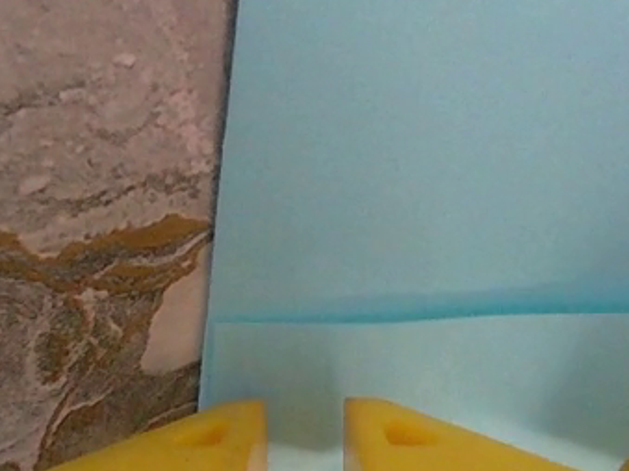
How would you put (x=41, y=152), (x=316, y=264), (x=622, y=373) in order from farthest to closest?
(x=622, y=373) → (x=316, y=264) → (x=41, y=152)

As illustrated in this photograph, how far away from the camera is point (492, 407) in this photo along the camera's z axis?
114 millimetres

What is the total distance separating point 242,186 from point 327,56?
0.061 ft

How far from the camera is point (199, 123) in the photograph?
8.0cm

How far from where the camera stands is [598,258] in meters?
0.11

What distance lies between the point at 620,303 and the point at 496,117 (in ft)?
0.13

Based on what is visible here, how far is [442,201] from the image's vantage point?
0.326 ft

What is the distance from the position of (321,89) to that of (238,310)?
0.03 meters

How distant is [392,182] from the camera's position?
0.314 ft

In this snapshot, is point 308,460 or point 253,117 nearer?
point 253,117

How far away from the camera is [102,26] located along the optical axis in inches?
2.74

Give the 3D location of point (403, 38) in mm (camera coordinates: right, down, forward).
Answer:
(11, -25, 90)

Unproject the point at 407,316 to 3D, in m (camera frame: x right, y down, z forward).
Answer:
(0.013, 0.011, 0.101)

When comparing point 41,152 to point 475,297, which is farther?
point 475,297

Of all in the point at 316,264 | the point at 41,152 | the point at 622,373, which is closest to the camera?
the point at 41,152

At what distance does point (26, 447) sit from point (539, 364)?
0.07 metres

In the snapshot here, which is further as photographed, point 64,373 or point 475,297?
point 475,297

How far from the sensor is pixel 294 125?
0.284 feet

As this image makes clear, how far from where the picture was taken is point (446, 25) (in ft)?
0.30

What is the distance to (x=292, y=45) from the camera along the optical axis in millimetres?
83

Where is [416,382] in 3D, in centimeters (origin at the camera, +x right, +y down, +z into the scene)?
(1.4, 2.0, 10.5)

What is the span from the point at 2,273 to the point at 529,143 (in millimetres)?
70

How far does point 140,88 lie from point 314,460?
0.189 ft
